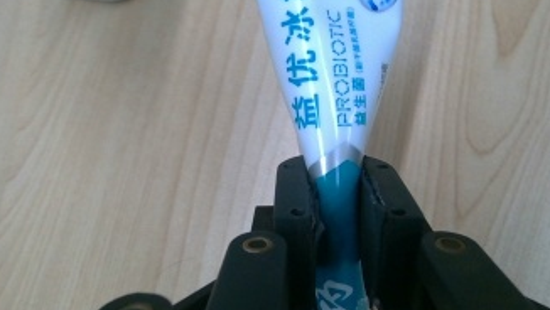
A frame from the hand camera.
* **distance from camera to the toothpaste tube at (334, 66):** 84 mm
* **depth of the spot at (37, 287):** 207 mm
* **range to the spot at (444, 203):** 151 mm
